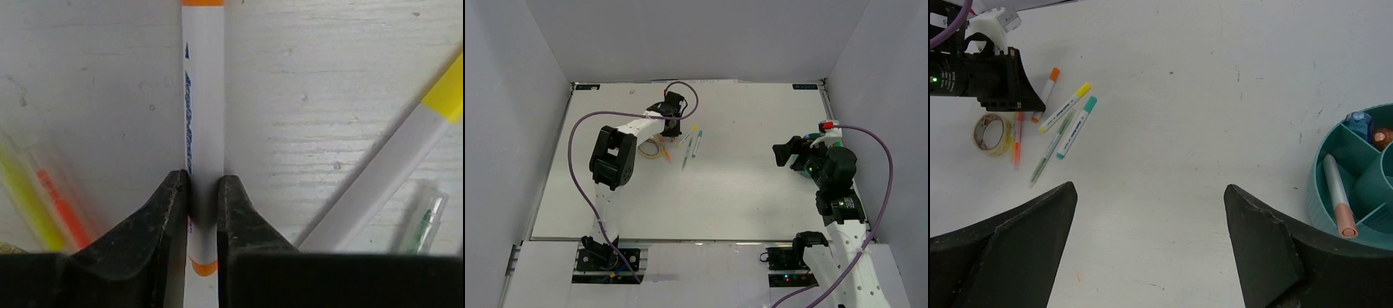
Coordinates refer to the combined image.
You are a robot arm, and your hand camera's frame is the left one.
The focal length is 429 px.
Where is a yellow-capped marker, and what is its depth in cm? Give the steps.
Pixel: (426, 132)
Edge pixels: (393, 131), (423, 157)
Span in the image = sqrt((423 - 393)^2 + (157 - 131)^2) = 40 px
True span: about 1.2 cm
Distance from the camera = focal length * true span / span in the image = 429 * 1.2 / 40 = 12.9 cm
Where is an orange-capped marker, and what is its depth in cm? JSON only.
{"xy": [203, 33], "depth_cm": 12.6}
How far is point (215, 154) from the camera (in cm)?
13.9
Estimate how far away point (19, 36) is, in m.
0.135
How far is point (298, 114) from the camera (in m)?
0.142
